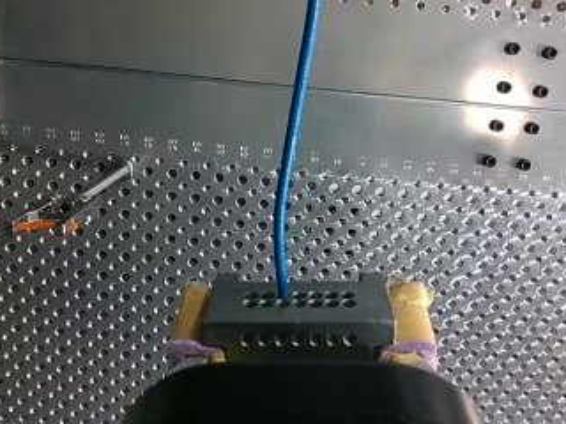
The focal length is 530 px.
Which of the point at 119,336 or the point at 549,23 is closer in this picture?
the point at 549,23

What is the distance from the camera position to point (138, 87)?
438 millimetres

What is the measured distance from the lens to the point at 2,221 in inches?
18.54

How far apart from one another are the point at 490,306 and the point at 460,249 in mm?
65

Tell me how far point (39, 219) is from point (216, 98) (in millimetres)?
182

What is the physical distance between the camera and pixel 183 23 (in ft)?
1.389

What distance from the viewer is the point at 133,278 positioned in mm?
485

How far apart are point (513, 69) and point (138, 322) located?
393 millimetres

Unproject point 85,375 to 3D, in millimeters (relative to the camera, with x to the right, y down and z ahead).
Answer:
(-189, 157, 514)

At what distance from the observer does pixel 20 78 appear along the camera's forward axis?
0.437 m

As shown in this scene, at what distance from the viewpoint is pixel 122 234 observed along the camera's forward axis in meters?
0.476

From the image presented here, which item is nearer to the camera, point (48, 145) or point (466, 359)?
point (48, 145)

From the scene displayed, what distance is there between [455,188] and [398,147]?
0.204 feet

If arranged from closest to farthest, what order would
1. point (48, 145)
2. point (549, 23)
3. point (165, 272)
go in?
point (549, 23)
point (48, 145)
point (165, 272)

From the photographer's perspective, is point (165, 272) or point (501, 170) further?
point (165, 272)

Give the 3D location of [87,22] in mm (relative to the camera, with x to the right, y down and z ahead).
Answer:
(-152, -147, 424)

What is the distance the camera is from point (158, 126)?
1.464ft

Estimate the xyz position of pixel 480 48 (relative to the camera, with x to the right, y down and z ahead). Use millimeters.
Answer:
(157, -130, 425)

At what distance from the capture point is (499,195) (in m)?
0.458

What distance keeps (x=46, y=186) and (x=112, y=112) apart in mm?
87

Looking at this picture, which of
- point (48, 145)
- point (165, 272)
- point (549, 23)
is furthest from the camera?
point (165, 272)

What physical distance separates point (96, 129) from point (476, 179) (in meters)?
0.323

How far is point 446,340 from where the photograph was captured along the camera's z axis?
0.502 m
